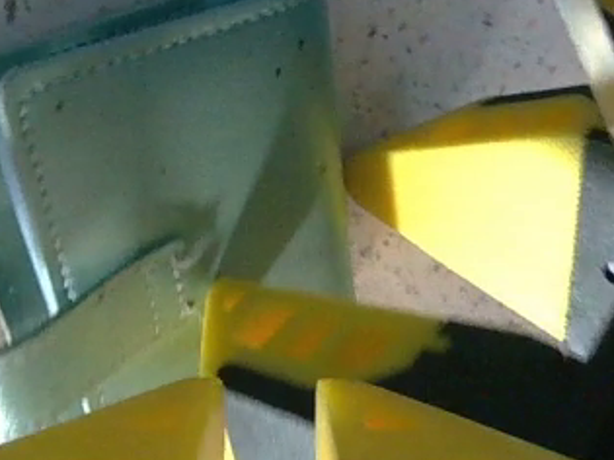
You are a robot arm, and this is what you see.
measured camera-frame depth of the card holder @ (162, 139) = 137 millimetres
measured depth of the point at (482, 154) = 164 millimetres
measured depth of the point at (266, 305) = 140 millimetres
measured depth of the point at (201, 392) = 86 millimetres
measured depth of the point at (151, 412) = 81 millimetres
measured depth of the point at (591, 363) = 103 millimetres
